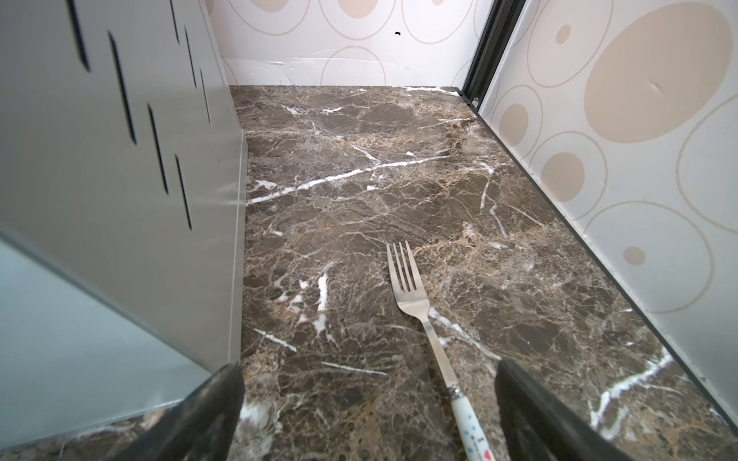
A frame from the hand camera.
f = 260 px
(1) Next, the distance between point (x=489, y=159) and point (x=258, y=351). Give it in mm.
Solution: 285 mm.
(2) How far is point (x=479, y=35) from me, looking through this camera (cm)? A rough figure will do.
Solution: 40 cm.
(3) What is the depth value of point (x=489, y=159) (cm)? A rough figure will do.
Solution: 30 cm.
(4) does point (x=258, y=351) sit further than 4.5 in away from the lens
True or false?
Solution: True.
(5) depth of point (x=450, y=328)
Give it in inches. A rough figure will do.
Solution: 7 in.
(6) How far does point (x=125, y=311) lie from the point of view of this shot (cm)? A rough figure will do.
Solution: 7 cm.
